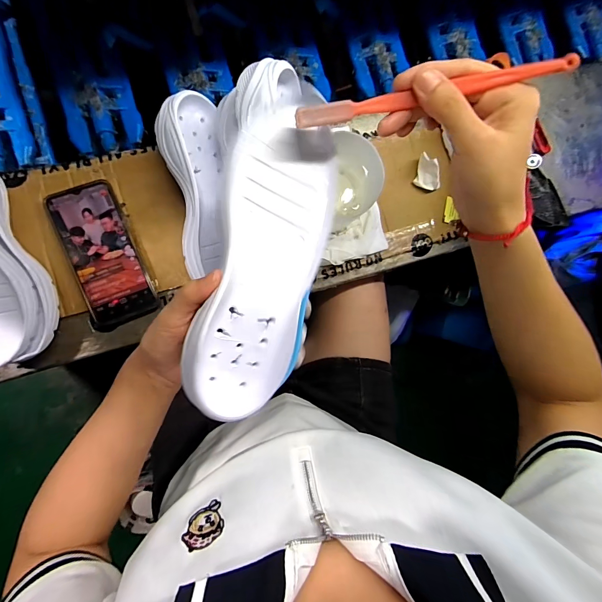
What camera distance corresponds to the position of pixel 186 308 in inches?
9.47

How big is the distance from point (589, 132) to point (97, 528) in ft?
2.855

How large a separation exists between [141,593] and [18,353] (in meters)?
0.283

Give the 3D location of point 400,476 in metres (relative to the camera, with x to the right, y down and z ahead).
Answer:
(0.079, 0.139, 0.262)

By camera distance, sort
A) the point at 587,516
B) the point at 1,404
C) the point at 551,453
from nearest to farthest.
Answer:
1. the point at 587,516
2. the point at 551,453
3. the point at 1,404

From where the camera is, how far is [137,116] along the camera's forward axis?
1.497 ft

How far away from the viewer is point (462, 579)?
0.666 ft

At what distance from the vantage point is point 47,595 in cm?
23.6

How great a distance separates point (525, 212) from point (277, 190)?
0.616ft

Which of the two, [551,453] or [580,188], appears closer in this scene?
[551,453]

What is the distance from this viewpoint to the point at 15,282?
0.349 m

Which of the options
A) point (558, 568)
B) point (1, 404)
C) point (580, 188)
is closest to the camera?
point (558, 568)

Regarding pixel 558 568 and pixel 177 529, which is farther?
pixel 177 529

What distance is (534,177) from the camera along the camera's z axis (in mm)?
454

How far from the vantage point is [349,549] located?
0.217 meters

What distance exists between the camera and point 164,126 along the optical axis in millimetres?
340

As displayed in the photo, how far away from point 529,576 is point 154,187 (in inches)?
19.79

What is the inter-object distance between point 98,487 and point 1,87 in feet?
1.686

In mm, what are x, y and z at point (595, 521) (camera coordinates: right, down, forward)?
(203, 152, 227)

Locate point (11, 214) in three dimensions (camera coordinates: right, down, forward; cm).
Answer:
(-34.6, -10.3, 39.4)

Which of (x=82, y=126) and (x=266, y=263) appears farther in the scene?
(x=82, y=126)

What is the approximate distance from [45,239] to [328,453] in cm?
40.8

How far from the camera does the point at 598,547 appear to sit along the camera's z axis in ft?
0.707
